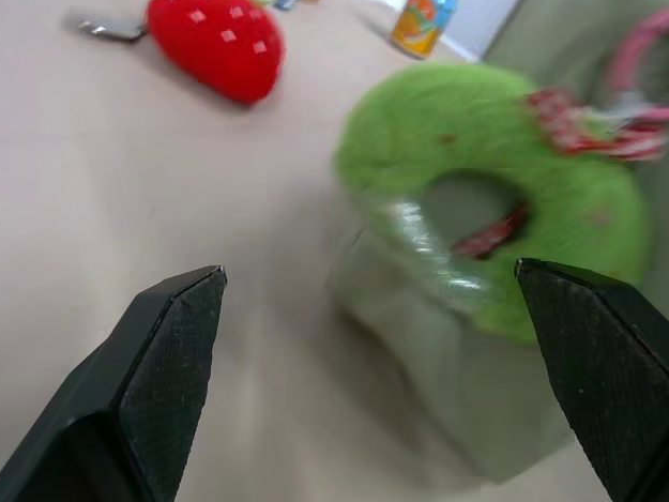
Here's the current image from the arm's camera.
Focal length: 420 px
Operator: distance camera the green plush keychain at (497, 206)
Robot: I'd estimate 12.0 cm.
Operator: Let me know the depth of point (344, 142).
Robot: Looks like 12.1 cm.
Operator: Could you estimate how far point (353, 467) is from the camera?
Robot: Roughly 13.5 cm.
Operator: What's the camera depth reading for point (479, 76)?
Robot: Depth: 10.9 cm.
